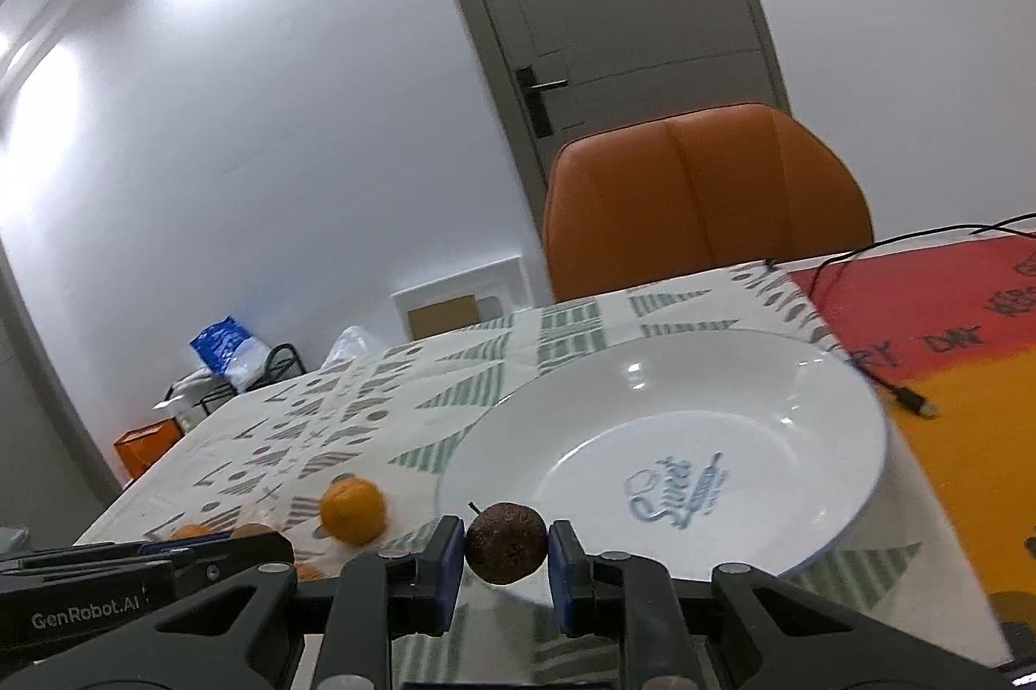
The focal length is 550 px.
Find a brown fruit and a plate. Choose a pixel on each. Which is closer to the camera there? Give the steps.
Brown fruit: pixel (505, 543), depth ≈ 12.8 cm
Plate: pixel (753, 398), depth ≈ 27.6 cm
Comparison: 12.8 < 27.6
Closer: brown fruit
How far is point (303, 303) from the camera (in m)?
1.929
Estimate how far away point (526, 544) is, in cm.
12.8
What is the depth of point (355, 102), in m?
1.570
